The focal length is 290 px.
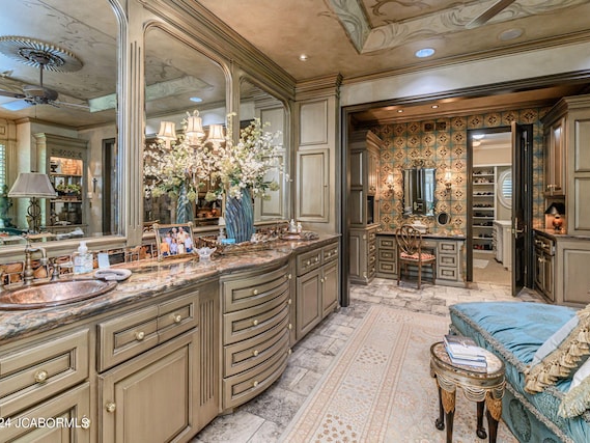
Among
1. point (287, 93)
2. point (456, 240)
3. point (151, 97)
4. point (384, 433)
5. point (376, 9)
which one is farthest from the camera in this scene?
point (456, 240)

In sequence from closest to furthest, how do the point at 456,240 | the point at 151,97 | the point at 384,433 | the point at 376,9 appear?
the point at 384,433
the point at 151,97
the point at 376,9
the point at 456,240

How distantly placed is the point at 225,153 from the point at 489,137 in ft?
21.9

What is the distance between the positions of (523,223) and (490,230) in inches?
159

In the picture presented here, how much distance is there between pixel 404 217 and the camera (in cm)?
576

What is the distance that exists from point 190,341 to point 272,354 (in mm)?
734

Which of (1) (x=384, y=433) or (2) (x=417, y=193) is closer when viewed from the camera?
(1) (x=384, y=433)

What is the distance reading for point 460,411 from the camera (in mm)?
1939

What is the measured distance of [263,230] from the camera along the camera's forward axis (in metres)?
3.47

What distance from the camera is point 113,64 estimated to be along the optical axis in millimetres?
1929

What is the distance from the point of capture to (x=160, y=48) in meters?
2.23

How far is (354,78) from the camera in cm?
380

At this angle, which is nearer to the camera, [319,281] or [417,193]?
[319,281]

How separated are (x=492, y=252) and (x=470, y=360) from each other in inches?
310

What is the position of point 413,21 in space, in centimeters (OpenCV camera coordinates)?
(122, -205, 296)

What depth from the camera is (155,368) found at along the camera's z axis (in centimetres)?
144

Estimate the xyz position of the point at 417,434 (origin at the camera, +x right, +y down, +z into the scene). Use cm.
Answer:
(75, 129, 175)

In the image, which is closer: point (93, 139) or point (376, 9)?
point (93, 139)

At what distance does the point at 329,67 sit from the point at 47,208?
3.16m

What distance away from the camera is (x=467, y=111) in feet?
16.5

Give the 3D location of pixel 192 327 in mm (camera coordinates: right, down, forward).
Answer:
(-571, 592, 1658)

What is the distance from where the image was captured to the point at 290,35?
285 centimetres

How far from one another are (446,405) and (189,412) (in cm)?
140
